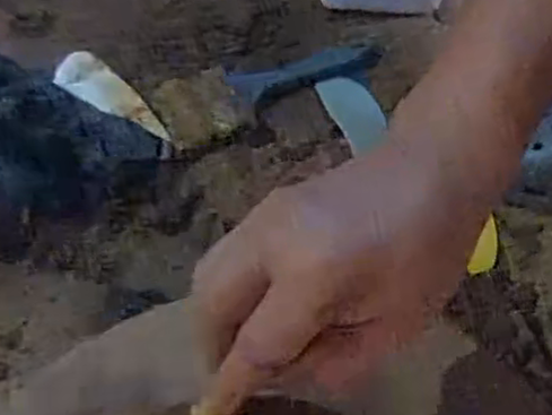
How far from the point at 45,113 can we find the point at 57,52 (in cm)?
12.9

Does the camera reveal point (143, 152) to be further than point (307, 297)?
Yes

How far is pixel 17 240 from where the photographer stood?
0.653 metres

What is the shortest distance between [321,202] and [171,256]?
357 mm

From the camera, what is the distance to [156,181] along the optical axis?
0.676 metres

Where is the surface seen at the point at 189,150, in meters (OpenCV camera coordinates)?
(-0.073, -0.049, 0.686)

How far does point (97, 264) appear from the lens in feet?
2.177

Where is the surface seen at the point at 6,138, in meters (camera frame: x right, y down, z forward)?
(-0.208, -0.054, 0.640)

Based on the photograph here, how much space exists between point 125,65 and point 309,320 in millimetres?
504

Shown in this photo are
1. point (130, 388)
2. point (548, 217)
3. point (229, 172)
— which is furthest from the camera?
point (229, 172)

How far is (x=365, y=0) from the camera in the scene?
2.676 feet

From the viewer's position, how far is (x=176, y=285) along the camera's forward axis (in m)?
0.671

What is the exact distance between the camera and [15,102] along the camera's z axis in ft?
2.140

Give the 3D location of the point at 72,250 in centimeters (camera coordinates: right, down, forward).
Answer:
(-16.2, 3.4, 66.1)

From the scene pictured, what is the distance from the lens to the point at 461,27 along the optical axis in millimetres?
748

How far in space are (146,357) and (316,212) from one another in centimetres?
18.9

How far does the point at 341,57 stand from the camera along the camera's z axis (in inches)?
28.35

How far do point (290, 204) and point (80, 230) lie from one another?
0.365m

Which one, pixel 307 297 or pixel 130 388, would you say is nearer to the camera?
pixel 307 297

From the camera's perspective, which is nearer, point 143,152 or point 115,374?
point 115,374

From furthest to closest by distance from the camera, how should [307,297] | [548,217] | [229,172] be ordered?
[229,172], [548,217], [307,297]

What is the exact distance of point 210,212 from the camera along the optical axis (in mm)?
684
